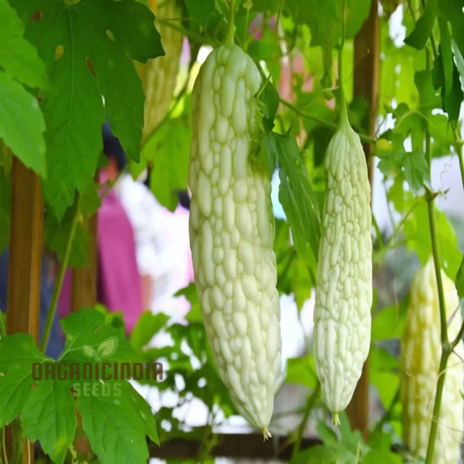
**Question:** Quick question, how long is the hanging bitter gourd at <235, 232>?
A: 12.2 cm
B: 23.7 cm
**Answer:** B: 23.7 cm

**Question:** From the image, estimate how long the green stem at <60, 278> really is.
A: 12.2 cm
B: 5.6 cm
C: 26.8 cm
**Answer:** A: 12.2 cm

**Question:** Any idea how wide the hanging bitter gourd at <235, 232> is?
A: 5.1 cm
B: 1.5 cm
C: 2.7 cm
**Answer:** A: 5.1 cm

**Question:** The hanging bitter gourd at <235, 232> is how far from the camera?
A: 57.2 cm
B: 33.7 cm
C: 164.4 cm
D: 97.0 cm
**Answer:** A: 57.2 cm

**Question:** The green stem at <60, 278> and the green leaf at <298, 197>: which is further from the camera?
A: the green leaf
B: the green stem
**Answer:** B: the green stem

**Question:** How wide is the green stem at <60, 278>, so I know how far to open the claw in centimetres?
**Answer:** 0.5 cm

